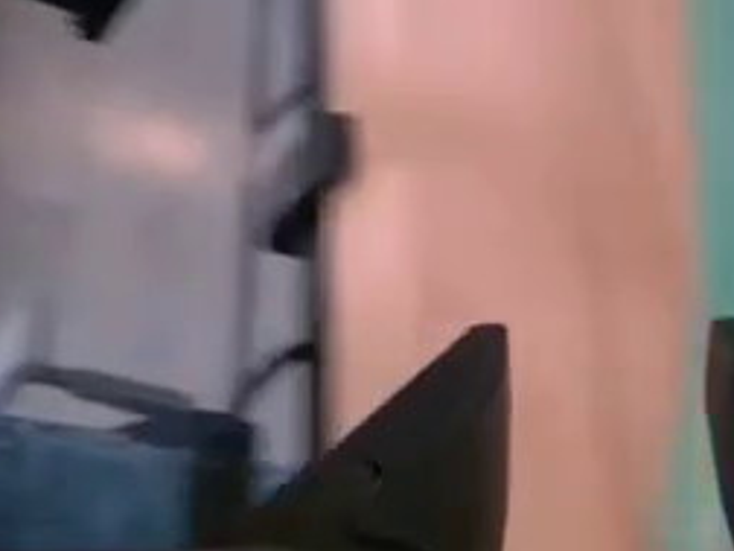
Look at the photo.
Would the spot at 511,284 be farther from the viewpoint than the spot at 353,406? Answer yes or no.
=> no
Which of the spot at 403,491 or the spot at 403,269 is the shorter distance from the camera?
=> the spot at 403,491
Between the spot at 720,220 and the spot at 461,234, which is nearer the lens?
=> the spot at 720,220
